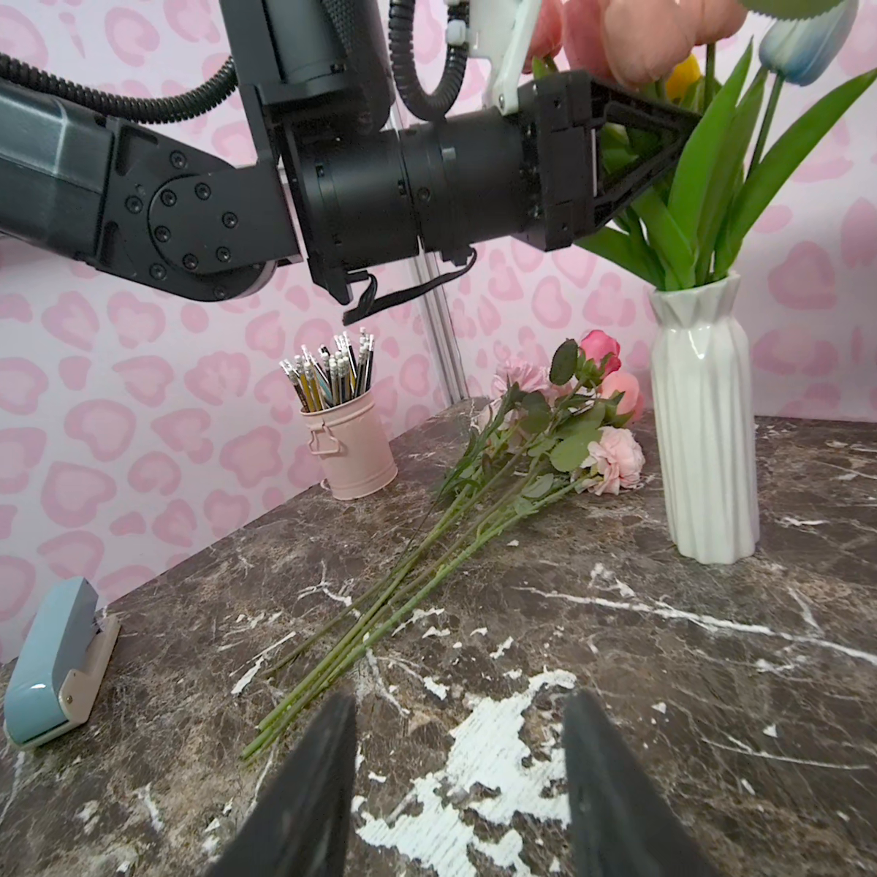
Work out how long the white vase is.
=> 179 mm.
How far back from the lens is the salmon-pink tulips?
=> 239 mm.
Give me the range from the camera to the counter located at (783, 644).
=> 280 mm.
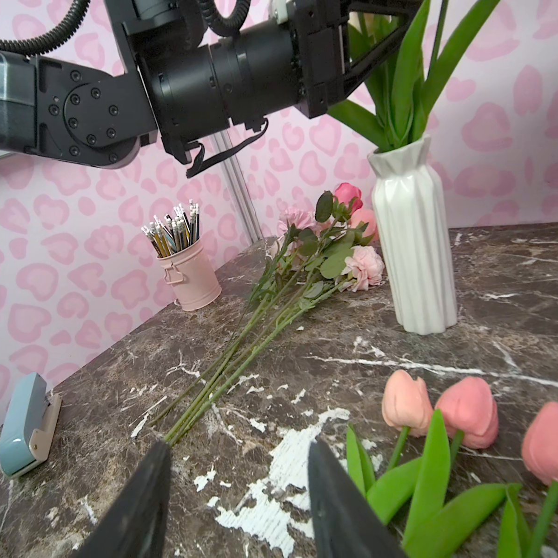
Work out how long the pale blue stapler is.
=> 137 mm.
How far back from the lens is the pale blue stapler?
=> 405 mm.
